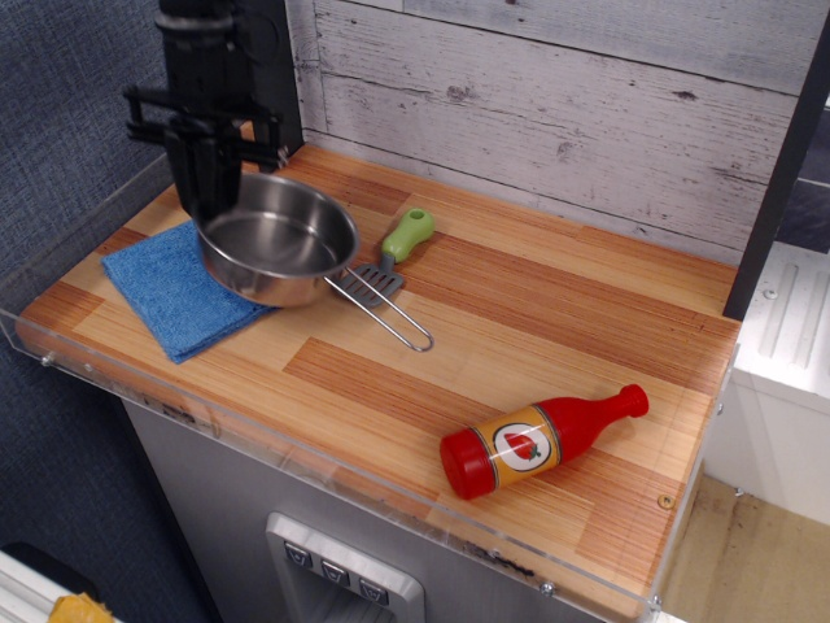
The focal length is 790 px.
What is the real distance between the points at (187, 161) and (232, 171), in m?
0.03
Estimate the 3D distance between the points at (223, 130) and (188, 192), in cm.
4.6
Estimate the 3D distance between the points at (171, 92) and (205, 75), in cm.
2.6
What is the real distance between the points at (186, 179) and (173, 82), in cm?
5.5
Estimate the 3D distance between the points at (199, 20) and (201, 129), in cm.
6.9
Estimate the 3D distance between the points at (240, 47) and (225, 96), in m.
0.03
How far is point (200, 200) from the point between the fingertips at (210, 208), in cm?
0.8
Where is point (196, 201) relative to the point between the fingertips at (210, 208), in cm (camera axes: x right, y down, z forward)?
-0.7, -0.3, -0.5
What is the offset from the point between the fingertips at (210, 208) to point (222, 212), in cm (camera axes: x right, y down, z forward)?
0.8, 0.3, -0.6
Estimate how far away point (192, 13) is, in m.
0.41
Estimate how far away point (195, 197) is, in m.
0.47
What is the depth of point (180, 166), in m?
0.46
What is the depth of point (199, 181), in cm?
47.2
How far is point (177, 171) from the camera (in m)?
0.46
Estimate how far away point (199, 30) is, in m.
0.41
